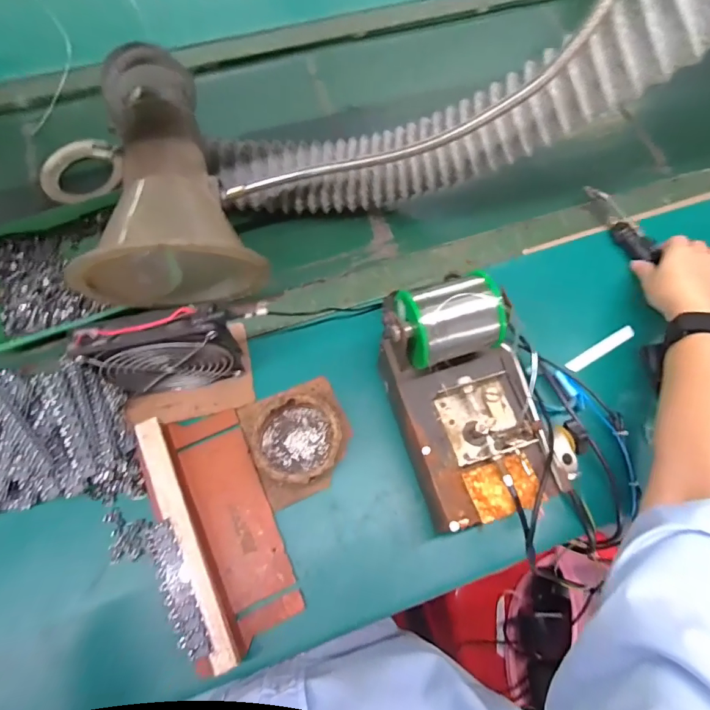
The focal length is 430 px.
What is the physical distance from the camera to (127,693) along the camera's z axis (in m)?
0.423

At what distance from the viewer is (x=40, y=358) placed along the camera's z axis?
451 millimetres

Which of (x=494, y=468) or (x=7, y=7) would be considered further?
(x=7, y=7)

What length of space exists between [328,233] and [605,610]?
0.457m

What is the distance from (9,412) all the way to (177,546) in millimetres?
214

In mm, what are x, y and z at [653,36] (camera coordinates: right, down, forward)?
(237, -253, 345)

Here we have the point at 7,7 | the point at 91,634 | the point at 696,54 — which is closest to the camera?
the point at 696,54

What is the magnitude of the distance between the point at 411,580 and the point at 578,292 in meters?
0.376

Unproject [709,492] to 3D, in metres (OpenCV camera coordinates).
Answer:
(0.250, 0.097, 0.307)

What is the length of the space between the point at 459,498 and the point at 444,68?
0.639 meters

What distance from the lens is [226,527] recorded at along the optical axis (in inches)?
16.03

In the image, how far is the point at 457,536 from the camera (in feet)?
1.366

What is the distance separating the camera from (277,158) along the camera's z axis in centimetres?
48.5

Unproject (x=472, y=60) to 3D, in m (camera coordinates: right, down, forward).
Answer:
(0.179, -0.449, 0.662)

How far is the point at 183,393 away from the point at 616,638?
402 mm

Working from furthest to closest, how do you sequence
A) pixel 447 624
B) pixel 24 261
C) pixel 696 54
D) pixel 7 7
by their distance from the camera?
pixel 7 7, pixel 447 624, pixel 24 261, pixel 696 54

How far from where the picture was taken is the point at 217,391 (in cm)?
45.2

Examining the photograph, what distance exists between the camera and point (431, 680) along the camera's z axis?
0.936 feet

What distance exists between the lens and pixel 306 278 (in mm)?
517

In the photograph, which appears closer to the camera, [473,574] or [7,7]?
[473,574]

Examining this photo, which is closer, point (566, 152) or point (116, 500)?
point (116, 500)

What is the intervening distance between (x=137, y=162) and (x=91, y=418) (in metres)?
0.247

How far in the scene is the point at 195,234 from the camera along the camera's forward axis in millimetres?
429
